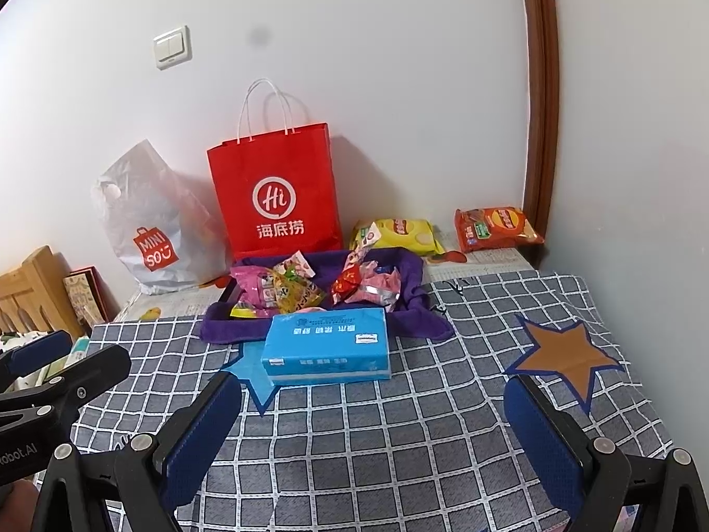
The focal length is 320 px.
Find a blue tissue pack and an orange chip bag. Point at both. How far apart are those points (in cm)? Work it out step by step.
Blue tissue pack: at (319, 347), depth ≈ 37.7 cm
Orange chip bag: at (492, 227), depth ≈ 66.9 cm
Gap across the image ≈ 38.5 cm
Depth gap = 66.9 - 37.7 = 29.2 cm
Total distance = √(gap across the image² + depth gap²) = √(38.5² + 29.2²) = 48.3 cm
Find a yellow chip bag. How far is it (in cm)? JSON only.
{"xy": [411, 234], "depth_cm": 66.2}
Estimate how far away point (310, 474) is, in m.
0.286
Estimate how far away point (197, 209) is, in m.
0.580
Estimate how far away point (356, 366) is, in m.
0.377
